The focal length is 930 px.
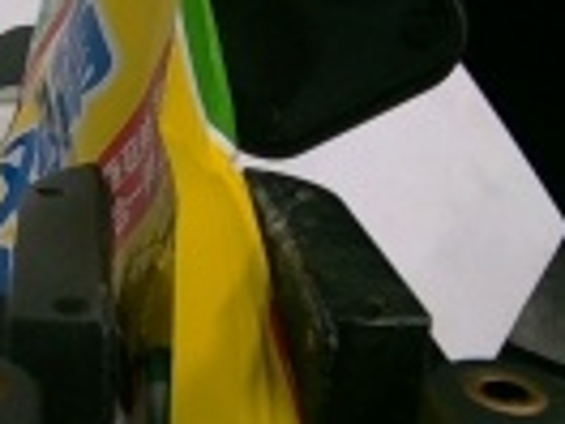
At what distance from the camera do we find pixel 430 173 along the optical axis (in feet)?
1.53

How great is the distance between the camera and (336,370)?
8.2 centimetres

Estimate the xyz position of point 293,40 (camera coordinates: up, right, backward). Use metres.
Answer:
(0.041, 0.002, -0.228)

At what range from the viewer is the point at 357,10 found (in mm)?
217

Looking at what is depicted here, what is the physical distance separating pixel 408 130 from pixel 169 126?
1.198ft

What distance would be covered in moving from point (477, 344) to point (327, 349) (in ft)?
1.25

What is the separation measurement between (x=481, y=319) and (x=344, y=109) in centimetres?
25.1

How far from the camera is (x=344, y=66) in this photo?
22.6 cm

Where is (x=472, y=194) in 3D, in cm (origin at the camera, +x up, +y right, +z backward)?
(0.8, 8.9, -48.3)

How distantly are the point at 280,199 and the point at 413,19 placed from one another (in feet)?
0.39

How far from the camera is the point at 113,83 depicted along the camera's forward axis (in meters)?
0.12

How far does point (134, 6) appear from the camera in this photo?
0.11 m

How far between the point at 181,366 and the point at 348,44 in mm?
148

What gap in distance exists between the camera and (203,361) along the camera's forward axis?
0.287 ft

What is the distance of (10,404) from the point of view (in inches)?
2.68

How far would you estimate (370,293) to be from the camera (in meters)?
0.09

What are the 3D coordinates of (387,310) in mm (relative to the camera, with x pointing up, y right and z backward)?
(-9, 9, -84)
